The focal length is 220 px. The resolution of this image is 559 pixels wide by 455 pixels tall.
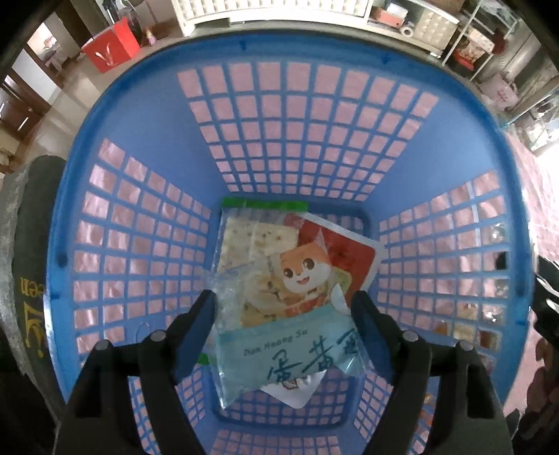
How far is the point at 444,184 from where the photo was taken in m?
0.091

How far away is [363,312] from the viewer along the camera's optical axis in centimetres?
9.0

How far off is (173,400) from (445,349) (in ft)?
0.319

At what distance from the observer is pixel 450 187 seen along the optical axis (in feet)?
0.292

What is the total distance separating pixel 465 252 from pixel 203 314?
140 mm

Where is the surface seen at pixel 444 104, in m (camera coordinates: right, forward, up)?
(0.058, 0.049, 0.046)

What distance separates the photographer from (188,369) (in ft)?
0.214

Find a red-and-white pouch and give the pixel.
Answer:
(353, 259)

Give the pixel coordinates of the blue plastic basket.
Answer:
[115,116]

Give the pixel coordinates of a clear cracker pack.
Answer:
[252,238]

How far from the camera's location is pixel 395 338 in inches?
2.69

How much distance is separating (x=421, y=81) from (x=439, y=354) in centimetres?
9.7

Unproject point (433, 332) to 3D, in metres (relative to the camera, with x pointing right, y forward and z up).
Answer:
(0.096, 0.101, -0.062)

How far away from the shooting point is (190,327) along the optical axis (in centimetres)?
7.7

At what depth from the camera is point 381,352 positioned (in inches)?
2.67

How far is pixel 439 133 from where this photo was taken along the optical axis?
0.209 feet
